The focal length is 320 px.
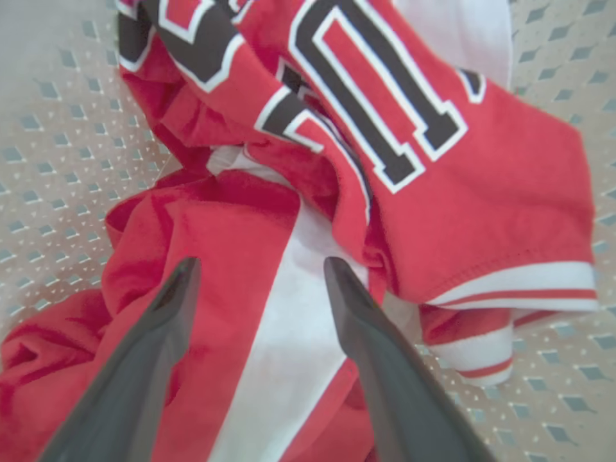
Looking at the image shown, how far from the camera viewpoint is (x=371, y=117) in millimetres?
96

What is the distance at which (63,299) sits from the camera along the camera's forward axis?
5.80 inches

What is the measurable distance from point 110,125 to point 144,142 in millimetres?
26

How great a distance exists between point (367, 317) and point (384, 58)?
2.75 inches

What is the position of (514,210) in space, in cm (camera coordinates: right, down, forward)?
(6.6, -0.7, 10.8)

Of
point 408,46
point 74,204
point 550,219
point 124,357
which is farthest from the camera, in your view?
point 74,204

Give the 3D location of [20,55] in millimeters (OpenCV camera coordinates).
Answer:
(-83, -51, 78)

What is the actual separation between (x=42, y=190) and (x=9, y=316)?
58 millimetres

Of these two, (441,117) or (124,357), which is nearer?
(124,357)

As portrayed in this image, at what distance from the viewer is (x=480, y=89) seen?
3.72 inches

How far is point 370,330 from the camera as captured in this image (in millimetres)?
77

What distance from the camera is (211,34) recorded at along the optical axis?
0.079 m

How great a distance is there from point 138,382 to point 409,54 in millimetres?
105

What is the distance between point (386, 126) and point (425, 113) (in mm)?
11

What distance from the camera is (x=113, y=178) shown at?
5.72 inches

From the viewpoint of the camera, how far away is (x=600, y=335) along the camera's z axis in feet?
0.400

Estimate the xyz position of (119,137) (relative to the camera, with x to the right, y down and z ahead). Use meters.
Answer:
(-0.087, -0.043, 0.134)

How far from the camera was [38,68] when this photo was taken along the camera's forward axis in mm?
85

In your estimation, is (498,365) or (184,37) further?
(498,365)

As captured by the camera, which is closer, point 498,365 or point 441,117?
point 441,117

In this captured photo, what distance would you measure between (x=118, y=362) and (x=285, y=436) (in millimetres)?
77

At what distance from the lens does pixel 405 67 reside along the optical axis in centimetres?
8.9

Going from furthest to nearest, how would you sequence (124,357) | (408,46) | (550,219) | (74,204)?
(74,204) → (550,219) → (408,46) → (124,357)
